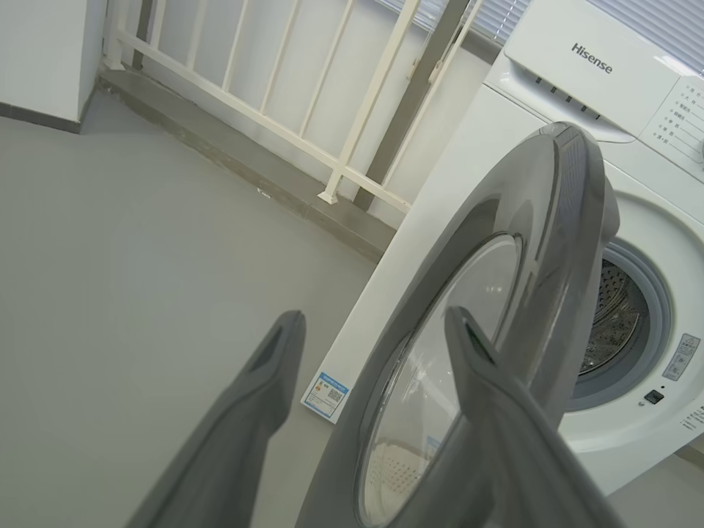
Give an estimate of the distance between the spot at pixel (372, 105) and the white railing at (284, 125). Give it in meters. Digits only. Answer: 0.326
i need the depth for the white railing at (284, 125)
Give it in meters. Digits only. Answer: 1.233
depth from camera for the spot at pixel (372, 105)
Give it in meters. Digits only. Answer: 1.087
